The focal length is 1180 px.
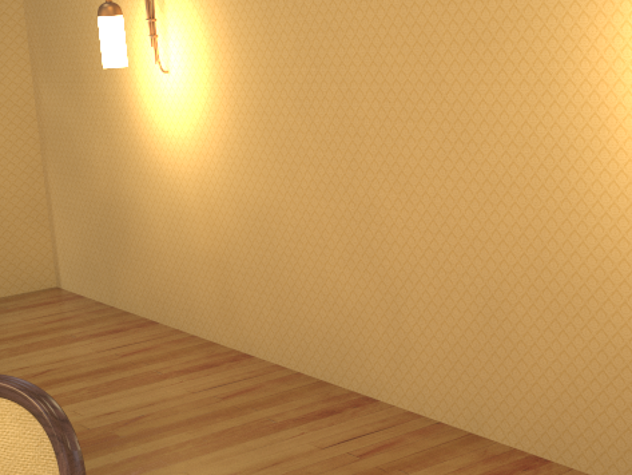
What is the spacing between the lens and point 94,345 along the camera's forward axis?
19.0 ft

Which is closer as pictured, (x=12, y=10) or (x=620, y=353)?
(x=620, y=353)

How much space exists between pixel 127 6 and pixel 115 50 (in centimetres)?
54

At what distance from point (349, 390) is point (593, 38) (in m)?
1.94

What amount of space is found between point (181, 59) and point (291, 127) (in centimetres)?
94

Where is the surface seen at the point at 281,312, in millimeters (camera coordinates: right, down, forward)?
(-148, 324, 5136)

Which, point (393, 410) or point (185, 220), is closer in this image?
point (393, 410)

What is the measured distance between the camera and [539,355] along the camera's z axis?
3.82m

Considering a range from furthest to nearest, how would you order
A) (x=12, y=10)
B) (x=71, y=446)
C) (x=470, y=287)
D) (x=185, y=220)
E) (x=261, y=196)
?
(x=12, y=10)
(x=185, y=220)
(x=261, y=196)
(x=470, y=287)
(x=71, y=446)

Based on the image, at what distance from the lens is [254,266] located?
526 centimetres

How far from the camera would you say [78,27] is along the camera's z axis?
640 cm

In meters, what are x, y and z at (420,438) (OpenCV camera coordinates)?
(0.37, 0.71, 4.17)

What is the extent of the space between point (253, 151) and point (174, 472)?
160cm

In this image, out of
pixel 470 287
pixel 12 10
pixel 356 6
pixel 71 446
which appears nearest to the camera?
pixel 71 446

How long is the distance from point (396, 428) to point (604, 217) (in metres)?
1.23

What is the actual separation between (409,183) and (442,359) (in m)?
0.64

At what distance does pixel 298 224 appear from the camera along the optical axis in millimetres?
4905

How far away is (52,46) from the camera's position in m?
6.73

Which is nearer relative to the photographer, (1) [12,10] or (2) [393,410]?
(2) [393,410]

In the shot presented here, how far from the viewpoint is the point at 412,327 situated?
4371 millimetres

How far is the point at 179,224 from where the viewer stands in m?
5.79

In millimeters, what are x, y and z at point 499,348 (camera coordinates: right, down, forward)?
(620, 376, 3986)

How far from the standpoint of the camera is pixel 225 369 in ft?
17.1
